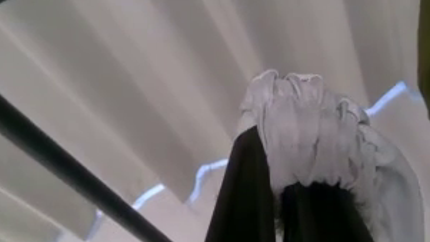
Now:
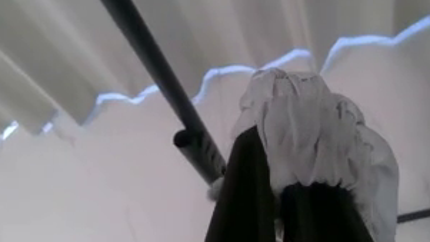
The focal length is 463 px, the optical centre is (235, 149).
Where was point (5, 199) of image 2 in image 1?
out of view
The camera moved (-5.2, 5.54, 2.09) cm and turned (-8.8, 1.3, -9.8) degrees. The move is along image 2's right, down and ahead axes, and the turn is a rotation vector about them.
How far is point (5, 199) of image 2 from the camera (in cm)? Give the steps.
In image 1: out of view, so can't triangulate
Depth by eye ≈ 152.0 cm
